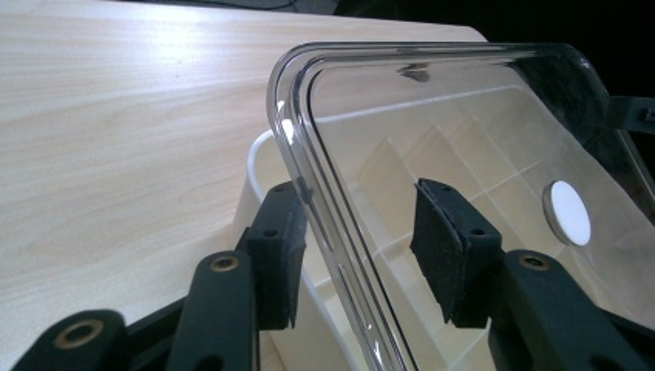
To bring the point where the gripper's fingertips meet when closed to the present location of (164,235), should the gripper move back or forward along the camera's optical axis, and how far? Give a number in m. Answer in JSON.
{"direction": "forward", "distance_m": 0.069}

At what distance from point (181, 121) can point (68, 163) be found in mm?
68

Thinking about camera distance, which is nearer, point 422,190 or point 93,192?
point 422,190

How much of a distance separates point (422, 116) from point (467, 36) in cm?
38.2

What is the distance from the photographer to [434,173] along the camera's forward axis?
0.26 metres

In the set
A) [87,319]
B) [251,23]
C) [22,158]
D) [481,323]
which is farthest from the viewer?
[251,23]

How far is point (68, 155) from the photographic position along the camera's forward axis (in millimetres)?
182

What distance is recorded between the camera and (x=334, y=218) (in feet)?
0.29

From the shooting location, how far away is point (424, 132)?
0.839 ft

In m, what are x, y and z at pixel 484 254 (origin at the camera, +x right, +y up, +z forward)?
(0.034, -0.015, 0.073)

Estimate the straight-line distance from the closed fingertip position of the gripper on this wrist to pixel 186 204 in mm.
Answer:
124

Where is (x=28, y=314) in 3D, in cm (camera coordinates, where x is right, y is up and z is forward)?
(-12.8, -5.5, 14.3)

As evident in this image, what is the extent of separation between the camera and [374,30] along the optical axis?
15.97 inches

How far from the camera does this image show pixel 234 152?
0.753 ft

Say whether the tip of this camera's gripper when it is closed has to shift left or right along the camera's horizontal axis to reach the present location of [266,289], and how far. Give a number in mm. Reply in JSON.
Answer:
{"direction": "left", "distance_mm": 23}

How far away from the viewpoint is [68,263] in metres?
0.16

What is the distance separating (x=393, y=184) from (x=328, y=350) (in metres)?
0.13

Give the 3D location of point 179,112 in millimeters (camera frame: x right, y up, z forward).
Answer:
(-100, 50, 226)

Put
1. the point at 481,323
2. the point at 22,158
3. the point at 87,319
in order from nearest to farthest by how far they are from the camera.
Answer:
the point at 87,319 → the point at 481,323 → the point at 22,158

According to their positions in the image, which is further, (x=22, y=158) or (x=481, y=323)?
(x=22, y=158)

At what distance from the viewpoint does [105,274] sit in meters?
0.16

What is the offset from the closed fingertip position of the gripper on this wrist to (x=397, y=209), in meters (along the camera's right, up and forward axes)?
(0.039, -0.009, 0.120)

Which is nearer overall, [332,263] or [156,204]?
[332,263]

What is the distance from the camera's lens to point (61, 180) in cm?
17.4

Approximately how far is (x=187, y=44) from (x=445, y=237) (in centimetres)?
25.9

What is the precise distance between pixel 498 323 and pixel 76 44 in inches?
10.96

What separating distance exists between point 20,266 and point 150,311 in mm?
59
